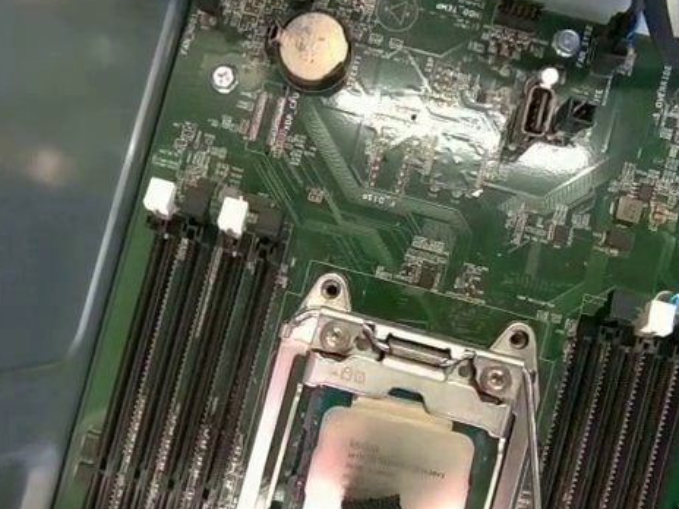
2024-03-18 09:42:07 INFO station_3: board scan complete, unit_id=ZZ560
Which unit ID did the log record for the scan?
The log recorded unit ID ZZ560.
Which of these two is further from the camera: the spot at (524, 84), the spot at (28, 321)?
The spot at (524, 84) is the more distant one.
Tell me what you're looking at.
I see a computer motherboard with a processor held in a metal socket frame, black memory slots on both sides and a round coin-cell battery near the top.
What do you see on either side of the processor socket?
Memory slots
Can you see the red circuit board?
The circuit board is green.
